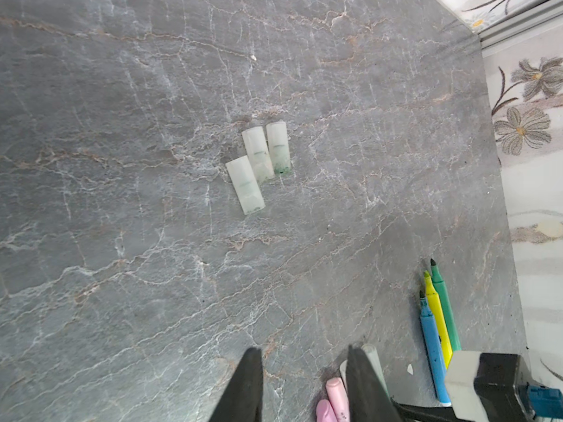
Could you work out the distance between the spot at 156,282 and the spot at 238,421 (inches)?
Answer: 5.0 in.
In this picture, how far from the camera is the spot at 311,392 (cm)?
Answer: 24.5 cm.
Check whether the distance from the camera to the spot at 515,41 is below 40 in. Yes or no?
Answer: Yes.
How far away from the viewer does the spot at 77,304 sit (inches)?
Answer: 6.4 in.
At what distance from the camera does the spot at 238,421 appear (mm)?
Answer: 71 mm.
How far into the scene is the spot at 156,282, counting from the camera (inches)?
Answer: 7.2 in.
